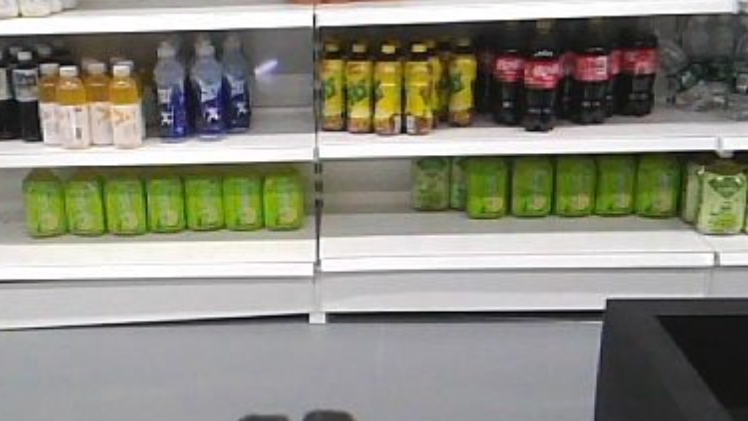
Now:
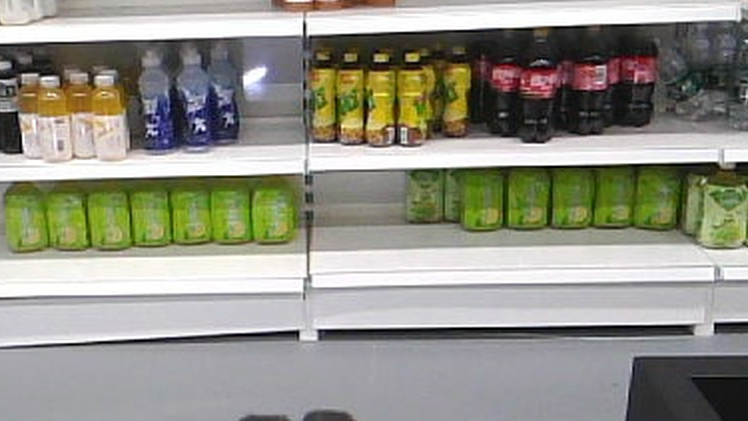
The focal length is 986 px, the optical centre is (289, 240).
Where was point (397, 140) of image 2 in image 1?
[404, 129]
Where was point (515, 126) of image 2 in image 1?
[519, 116]
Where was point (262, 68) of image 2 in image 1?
[273, 59]
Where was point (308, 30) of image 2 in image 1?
[318, 22]
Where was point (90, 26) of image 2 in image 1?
[108, 18]
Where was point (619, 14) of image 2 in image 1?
[619, 7]
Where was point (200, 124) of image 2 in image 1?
[213, 113]
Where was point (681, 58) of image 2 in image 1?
[681, 50]
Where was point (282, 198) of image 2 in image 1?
[292, 186]
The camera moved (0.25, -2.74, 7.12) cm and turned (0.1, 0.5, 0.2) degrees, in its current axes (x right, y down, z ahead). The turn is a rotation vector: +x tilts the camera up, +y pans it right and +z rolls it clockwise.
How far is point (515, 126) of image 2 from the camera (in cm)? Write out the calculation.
Same point in image 1: (519, 116)
Lens distortion: small
Without the rotation = (519, 116) rotated by (-0.1, -0.5, -0.2) degrees = (509, 117)
Shift in y = 117 - 126 = -9 px, too small to triangulate
Depth ≈ 216.0 cm
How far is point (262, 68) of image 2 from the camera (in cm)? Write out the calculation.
Same point in image 1: (273, 59)
Lens distortion: small
Without the rotation = (273, 59) rotated by (-0.1, -0.5, -0.2) degrees = (264, 61)
Shift in y = 61 - 68 = -7 px, too small to triangulate
Depth ≈ 235.0 cm
